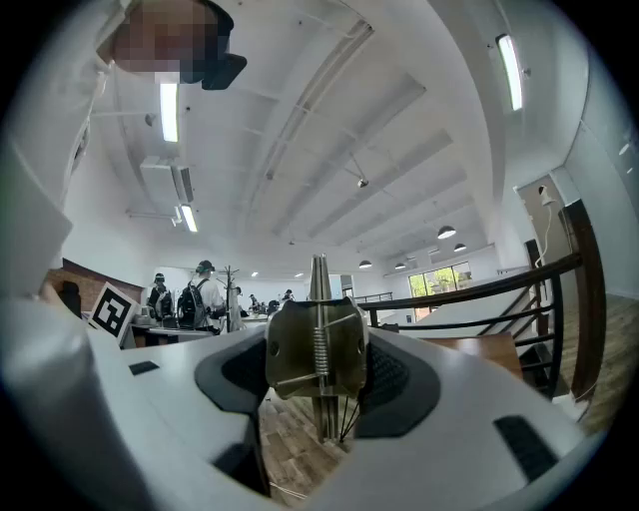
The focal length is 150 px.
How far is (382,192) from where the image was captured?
401.0 centimetres

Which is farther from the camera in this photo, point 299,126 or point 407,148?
point 407,148

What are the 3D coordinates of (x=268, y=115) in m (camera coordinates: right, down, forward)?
(-0.788, -2.101, 1.781)

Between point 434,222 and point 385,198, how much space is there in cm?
262.8

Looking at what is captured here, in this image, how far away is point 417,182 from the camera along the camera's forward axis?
11.698 ft

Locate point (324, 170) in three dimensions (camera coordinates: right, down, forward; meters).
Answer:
(0.128, -1.869, 3.206)

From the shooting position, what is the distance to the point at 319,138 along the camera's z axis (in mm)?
2434

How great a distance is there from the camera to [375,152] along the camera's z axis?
2809 mm

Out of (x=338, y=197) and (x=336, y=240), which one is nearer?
(x=338, y=197)

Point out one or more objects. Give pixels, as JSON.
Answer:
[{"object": "metal spring clip", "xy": [315, 344]}]

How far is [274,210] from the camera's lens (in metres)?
4.46

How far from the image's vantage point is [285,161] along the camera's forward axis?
2855 mm

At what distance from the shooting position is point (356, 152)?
2.61 meters

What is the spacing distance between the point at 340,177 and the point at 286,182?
4.466 ft

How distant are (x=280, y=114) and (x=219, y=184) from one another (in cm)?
212.7

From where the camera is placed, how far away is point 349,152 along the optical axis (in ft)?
8.83

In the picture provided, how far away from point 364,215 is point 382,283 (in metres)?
4.17

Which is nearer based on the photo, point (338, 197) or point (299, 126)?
point (299, 126)
